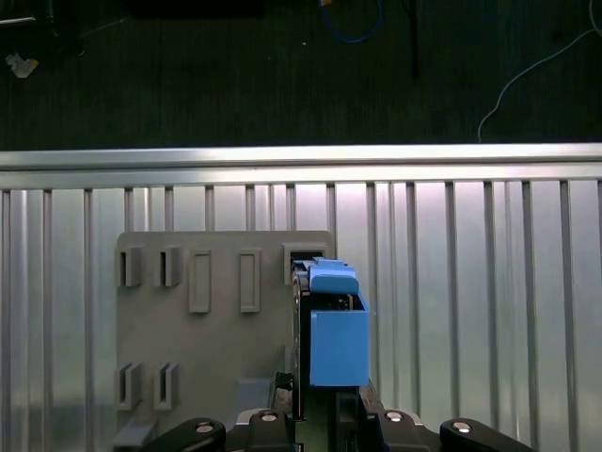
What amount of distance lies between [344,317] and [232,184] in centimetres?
26.9

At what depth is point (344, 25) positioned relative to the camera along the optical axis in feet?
3.881

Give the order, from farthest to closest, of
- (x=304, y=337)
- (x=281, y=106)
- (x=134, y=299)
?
(x=281, y=106) > (x=134, y=299) > (x=304, y=337)

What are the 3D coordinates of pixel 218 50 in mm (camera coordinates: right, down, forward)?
(-262, -569, 1168)

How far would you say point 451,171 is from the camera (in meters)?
0.370

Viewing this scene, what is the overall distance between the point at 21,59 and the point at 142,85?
1.248 feet

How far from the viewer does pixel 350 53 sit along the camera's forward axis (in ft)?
3.880

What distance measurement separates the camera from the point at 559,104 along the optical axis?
1213 mm

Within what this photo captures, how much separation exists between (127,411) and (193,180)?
8.97 inches

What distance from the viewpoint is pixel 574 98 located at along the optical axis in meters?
1.216

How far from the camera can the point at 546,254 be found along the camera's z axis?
14.67 inches

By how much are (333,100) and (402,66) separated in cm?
25.0

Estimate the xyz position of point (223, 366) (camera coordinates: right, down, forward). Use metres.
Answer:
(-0.074, 0.129, 0.352)

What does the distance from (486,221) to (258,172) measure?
9.19 inches

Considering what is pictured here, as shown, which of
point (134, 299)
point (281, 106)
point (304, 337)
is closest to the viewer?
point (304, 337)

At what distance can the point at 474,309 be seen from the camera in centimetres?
37.0

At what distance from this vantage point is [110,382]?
0.357 meters

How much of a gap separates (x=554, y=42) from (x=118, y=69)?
1.419 metres

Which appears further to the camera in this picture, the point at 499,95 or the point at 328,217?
the point at 499,95

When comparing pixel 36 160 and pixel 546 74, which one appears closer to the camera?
pixel 36 160

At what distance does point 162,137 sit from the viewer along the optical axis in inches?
45.71

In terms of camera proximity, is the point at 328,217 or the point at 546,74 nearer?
the point at 328,217

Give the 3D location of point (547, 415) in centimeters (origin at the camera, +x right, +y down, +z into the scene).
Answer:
(24.8, 18.6, 37.0)
